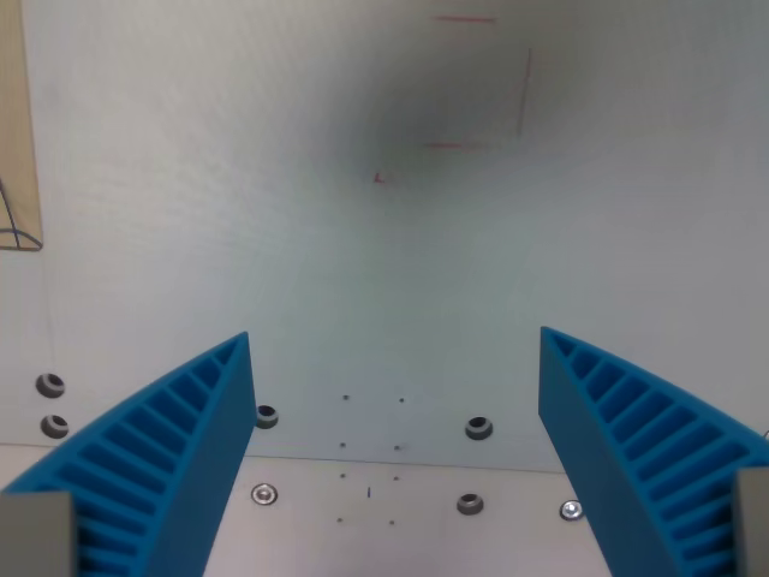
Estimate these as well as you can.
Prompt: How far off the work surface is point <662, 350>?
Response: 0.0 cm

